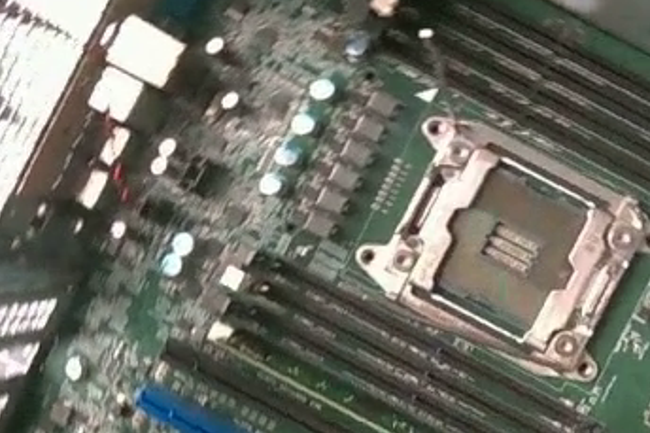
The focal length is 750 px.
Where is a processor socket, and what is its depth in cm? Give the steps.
Location: (511, 248)
Edge pixels: (413, 200), (609, 298)
Size in pixels = √((609 − 413)² + (298 − 200)²) = 219 px
Physical size ≈ 8.3 cm
Depth = focal length × physical size / size in pixels = 750 × 8.3 / 219 = 28.4 cm
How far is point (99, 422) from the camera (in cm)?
29.2
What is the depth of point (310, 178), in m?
0.290
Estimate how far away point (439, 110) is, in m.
0.290
